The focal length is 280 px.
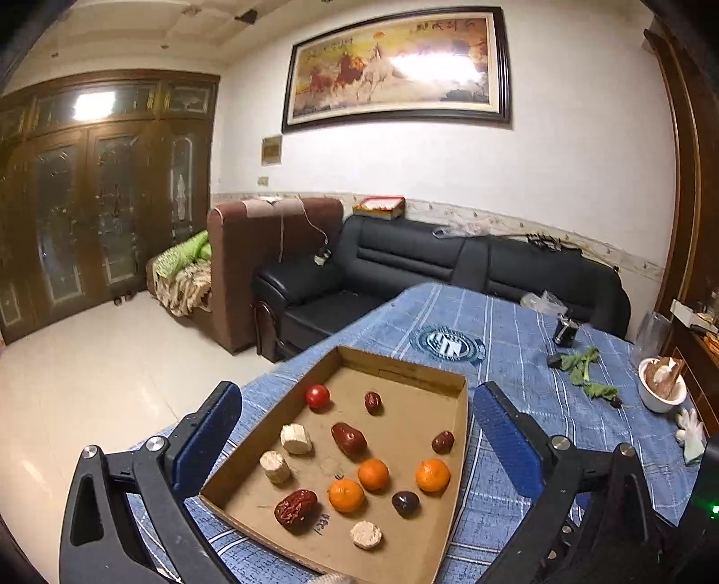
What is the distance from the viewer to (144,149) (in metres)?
1.968

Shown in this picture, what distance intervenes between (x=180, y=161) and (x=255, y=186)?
1.121 meters

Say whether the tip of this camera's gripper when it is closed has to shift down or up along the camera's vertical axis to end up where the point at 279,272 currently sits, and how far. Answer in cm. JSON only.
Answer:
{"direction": "up", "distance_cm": 20.8}

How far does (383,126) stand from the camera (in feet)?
5.473

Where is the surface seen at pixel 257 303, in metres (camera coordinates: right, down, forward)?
(-0.598, 0.010, 1.573)

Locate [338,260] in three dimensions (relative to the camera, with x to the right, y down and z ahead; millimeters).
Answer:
(-129, -271, 1772)

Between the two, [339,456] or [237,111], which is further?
[237,111]

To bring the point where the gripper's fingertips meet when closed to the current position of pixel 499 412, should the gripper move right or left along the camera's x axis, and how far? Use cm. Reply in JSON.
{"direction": "right", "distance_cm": 5.1}

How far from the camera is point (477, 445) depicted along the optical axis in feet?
0.955

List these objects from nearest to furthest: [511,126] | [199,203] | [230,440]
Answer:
[230,440] → [511,126] → [199,203]

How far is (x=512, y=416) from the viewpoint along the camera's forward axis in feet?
0.259

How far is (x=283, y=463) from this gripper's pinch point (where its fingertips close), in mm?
169

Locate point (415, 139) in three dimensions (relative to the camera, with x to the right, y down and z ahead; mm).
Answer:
(381, -1086, 1581)

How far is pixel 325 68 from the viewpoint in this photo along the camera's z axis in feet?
5.574

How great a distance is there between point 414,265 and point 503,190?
0.727 meters

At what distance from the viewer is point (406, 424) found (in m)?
0.323

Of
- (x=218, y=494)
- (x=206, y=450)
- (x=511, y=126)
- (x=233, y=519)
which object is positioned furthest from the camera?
(x=511, y=126)

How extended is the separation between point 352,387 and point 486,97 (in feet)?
5.872

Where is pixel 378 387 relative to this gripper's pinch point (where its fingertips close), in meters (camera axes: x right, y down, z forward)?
(0.030, 0.089, 0.258)

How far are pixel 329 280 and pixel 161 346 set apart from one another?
1.331m

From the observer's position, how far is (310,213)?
1722mm

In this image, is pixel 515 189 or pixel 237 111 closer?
pixel 515 189

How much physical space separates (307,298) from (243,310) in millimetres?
419

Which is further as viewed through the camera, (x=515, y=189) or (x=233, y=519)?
(x=515, y=189)

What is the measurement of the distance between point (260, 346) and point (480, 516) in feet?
5.394

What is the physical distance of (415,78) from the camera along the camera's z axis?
138.9 cm

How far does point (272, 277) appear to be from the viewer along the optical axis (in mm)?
1480
